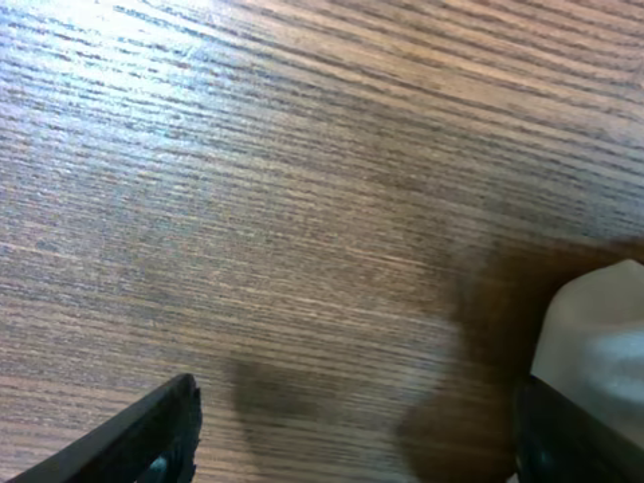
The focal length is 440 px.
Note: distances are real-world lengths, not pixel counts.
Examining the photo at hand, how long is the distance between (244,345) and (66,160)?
0.059 meters

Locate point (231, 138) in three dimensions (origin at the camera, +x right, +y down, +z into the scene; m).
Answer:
(-0.020, -0.023, 0.101)

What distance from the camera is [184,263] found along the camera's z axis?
0.108 metres

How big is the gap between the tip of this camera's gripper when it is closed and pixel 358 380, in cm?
2.0

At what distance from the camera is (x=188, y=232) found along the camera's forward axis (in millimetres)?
106

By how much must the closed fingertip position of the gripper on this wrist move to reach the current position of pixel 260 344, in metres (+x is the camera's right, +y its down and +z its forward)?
(-0.023, -0.008, 0.018)

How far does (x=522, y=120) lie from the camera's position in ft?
0.322

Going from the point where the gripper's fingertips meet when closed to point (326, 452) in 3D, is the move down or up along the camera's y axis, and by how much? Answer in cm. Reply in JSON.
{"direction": "down", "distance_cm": 2.4}

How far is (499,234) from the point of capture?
104mm

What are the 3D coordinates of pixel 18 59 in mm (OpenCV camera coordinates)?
(-64, -39, 98)

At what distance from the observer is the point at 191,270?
0.108 meters

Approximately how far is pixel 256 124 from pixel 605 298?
97mm

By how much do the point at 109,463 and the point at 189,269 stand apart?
0.050 meters

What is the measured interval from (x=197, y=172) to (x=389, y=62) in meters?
0.050

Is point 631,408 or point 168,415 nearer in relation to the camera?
point 168,415

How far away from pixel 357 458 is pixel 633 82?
0.119 meters

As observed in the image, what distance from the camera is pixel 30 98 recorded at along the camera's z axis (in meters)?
0.100

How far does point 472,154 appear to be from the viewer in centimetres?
10.0

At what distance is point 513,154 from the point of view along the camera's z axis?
100mm

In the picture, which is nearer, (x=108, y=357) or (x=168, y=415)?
(x=168, y=415)

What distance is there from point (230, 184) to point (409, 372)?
6.6 centimetres

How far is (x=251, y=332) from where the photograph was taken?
11.2 cm

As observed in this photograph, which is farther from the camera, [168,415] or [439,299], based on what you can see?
[439,299]

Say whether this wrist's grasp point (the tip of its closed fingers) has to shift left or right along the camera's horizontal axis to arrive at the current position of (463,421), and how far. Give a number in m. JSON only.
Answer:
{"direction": "right", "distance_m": 0.032}

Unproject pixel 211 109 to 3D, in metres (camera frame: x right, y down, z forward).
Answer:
(-0.024, -0.029, 0.099)
